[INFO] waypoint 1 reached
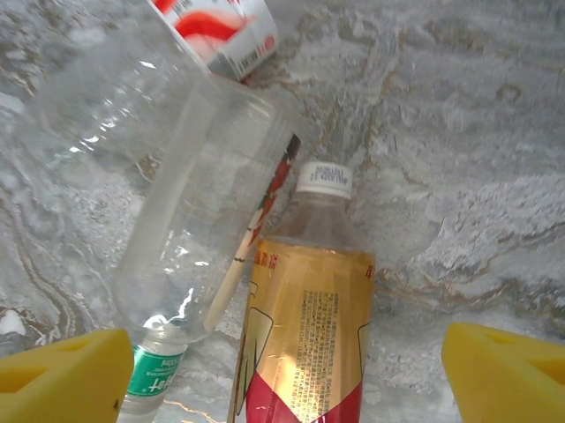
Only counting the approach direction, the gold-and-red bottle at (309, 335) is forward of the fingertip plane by 4.8 cm.
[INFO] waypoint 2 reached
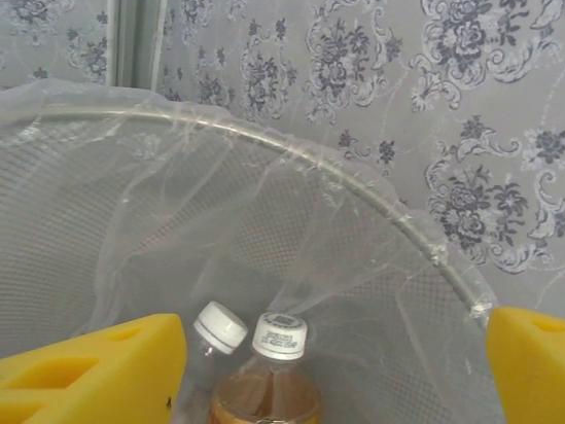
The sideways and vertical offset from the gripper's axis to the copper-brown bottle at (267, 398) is 3.6 cm left and 13.5 cm down.
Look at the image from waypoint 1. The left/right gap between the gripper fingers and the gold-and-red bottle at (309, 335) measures 1.1 cm right.
